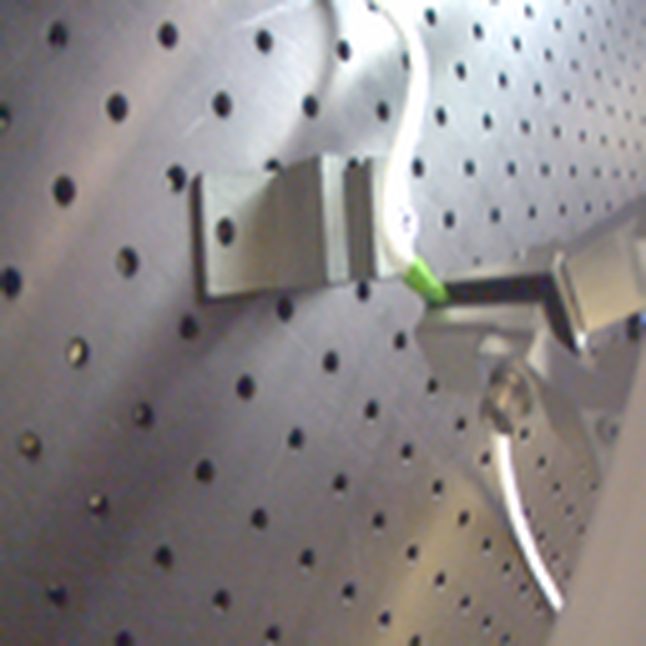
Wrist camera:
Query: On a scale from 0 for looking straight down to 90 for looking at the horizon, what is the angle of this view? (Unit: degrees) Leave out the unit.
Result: 36
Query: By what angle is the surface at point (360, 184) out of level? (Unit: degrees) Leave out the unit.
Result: 81
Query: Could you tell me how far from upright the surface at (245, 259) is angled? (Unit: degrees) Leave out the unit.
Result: 90
